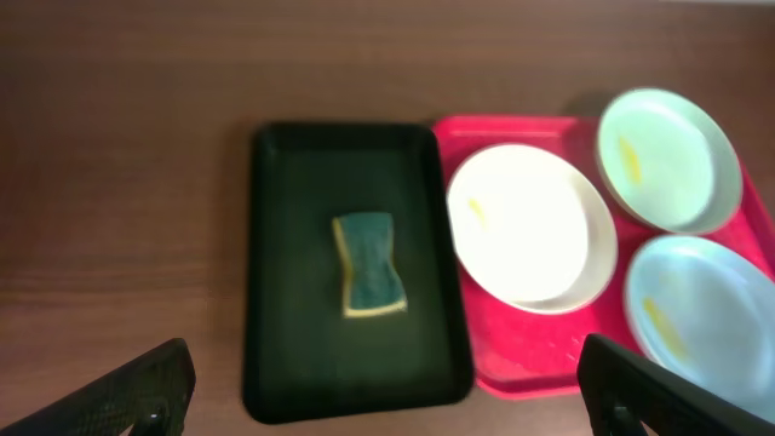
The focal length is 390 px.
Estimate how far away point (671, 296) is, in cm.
42.0
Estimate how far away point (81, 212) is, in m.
0.363
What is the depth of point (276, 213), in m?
0.389
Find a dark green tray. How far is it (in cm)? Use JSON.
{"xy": [285, 182], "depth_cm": 40.4}
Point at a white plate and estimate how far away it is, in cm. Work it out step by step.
Pixel: (533, 230)
Endpoints: (519, 144), (547, 313)
Apparent span = √((547 − 519)² + (313 − 144)²) = 171 px
Physical span ≈ 18.8 cm
Distance = focal length × physical span / apparent span = 390 × 18.8 / 171 = 42.9 cm
